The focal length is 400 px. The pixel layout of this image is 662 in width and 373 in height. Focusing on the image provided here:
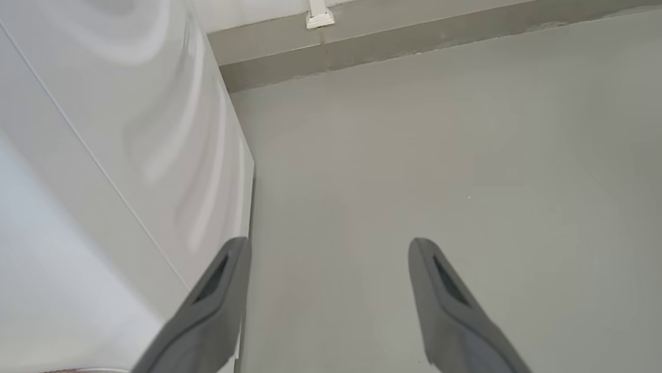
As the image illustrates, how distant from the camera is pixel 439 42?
0.931m

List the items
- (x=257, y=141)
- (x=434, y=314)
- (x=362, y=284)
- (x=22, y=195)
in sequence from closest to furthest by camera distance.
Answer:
(x=434, y=314) → (x=22, y=195) → (x=362, y=284) → (x=257, y=141)

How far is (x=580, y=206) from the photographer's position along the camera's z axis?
549mm

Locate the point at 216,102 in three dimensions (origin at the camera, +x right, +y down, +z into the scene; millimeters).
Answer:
(-162, -117, 554)

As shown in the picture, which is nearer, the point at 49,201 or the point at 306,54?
the point at 49,201

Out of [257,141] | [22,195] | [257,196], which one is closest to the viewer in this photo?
[22,195]

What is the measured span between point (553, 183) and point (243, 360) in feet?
1.609

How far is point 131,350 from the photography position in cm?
33.6

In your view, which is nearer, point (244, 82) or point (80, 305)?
point (80, 305)

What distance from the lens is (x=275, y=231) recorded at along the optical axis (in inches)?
24.27

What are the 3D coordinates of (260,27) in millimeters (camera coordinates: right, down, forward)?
(-182, -405, 1007)

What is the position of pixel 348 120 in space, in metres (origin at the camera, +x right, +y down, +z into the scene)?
(0.034, -0.129, 0.793)

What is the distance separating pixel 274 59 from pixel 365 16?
0.841 feet

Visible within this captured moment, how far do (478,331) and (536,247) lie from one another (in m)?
0.503

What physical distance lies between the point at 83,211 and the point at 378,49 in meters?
0.800

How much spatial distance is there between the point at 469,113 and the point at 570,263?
0.337 metres

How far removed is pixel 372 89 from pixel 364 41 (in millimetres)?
132

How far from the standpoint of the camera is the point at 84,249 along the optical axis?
246 millimetres

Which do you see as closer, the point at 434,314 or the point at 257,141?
the point at 434,314

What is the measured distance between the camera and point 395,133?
28.94 inches

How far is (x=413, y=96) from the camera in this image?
0.810 meters

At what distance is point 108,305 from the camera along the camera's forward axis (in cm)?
28.9

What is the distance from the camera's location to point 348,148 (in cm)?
72.8
